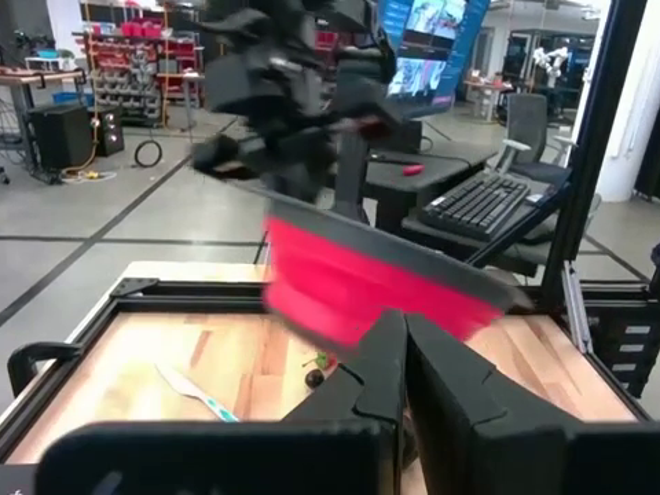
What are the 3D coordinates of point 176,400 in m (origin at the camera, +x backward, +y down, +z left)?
(-0.552, 0.186, 0.185)

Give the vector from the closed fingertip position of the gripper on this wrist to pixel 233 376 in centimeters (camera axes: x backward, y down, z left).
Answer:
(-48.8, 15.0, 14.5)

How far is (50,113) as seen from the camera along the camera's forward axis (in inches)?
151.31

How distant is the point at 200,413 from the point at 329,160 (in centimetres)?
34.7

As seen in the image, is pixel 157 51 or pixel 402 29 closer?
pixel 402 29

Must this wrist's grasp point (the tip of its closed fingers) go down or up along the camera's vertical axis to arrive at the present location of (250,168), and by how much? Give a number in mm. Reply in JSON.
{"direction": "up", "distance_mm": 87}

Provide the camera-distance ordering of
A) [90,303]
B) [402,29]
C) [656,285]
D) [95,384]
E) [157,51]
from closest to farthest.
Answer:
[95,384]
[656,285]
[402,29]
[90,303]
[157,51]

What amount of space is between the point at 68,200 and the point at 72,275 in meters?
1.287

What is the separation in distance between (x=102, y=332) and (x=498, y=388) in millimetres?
711

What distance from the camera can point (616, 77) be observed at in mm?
585

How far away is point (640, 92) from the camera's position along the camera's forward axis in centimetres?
362.2

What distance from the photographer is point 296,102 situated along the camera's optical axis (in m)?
0.361

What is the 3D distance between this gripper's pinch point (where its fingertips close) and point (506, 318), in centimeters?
69.8

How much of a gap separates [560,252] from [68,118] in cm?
428.8

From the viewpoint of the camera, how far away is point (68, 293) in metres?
2.394

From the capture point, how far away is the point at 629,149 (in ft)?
12.499

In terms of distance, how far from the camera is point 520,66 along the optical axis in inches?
173.29

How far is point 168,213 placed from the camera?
340.2 centimetres

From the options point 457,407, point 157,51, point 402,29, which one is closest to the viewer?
point 457,407

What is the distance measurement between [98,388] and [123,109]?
480.2 centimetres

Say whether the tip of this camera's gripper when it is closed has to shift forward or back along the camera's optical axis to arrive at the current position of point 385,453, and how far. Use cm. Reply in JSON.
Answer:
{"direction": "back", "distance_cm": 7.2}

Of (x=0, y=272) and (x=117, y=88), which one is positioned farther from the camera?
(x=117, y=88)

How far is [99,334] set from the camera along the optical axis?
66.7cm

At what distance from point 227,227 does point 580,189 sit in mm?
2790

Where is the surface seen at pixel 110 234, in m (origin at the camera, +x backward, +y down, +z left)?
(-3.073, -0.087, 1.455)

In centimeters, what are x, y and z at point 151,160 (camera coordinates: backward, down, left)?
(-458.5, -87.3, 176.8)

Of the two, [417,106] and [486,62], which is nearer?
[417,106]
